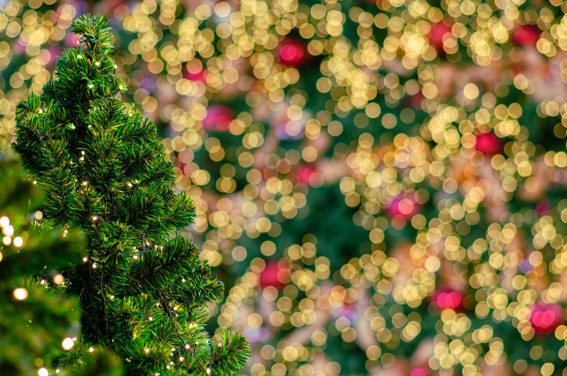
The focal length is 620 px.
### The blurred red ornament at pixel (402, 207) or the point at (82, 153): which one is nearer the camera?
point at (82, 153)

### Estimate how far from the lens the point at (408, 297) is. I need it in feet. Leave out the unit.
9.4

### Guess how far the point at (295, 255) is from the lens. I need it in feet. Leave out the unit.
9.4

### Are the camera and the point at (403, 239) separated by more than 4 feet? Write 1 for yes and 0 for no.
1

